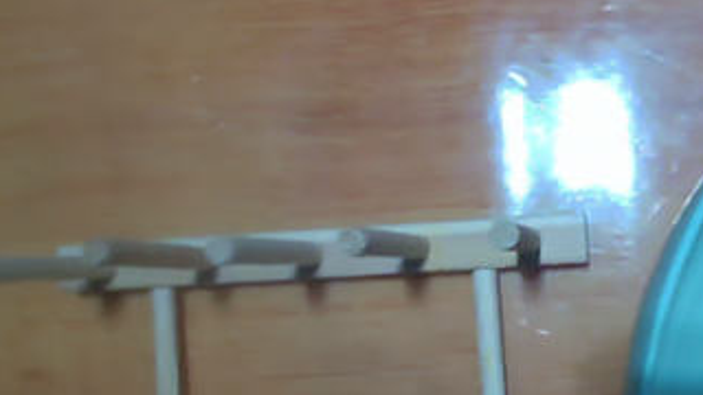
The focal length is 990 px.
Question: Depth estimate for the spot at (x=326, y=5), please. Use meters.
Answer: The spot at (x=326, y=5) is at a depth of 0.411m.

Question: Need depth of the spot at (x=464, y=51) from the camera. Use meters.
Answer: Looking through the camera, the spot at (x=464, y=51) is about 0.396m away.

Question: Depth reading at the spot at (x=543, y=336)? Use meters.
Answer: The distance from the camera to the spot at (x=543, y=336) comes out to 0.380m.

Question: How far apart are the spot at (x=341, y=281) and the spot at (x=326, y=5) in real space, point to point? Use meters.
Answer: Between the spot at (x=341, y=281) and the spot at (x=326, y=5), the distance is 0.113m.

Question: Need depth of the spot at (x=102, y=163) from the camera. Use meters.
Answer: The distance between the lens and the spot at (x=102, y=163) is 0.430m.

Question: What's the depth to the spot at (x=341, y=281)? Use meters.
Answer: The scene depth at the spot at (x=341, y=281) is 0.400m.

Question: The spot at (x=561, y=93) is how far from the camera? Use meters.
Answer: The distance between the lens and the spot at (x=561, y=93) is 0.385m.

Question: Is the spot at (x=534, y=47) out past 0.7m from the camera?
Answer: No

